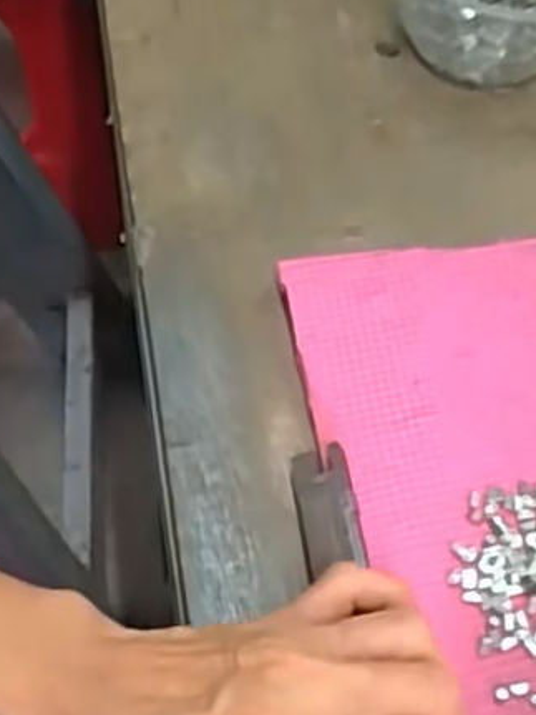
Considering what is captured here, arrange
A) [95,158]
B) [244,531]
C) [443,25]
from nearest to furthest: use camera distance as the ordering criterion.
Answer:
1. [244,531]
2. [443,25]
3. [95,158]

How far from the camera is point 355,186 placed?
18.27 inches

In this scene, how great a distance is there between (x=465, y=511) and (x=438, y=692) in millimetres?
87

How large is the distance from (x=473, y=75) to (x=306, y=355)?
0.184m

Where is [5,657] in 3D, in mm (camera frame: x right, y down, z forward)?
(-80, 92, 315)

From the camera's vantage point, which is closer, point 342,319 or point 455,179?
point 342,319

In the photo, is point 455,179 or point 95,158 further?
point 95,158

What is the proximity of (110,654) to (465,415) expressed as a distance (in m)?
0.162

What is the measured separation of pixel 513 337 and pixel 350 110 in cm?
14.6

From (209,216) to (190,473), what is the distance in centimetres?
12.2

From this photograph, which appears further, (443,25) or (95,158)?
(95,158)

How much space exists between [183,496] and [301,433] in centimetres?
5.1

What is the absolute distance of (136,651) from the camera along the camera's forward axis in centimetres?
31.9

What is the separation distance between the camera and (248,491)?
38.6cm

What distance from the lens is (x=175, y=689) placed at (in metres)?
0.301

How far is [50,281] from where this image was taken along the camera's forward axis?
1.013 m

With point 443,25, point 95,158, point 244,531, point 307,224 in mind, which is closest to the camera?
point 244,531

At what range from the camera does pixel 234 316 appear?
16.68 inches

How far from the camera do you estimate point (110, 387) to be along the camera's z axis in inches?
43.90

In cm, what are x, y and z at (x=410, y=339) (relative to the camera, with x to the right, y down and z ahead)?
(5.7, -0.7, 40.6)

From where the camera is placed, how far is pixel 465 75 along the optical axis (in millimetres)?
494

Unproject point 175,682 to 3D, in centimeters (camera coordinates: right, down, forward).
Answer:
(-2.7, 9.6, 30.3)

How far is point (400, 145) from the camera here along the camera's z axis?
0.481 m
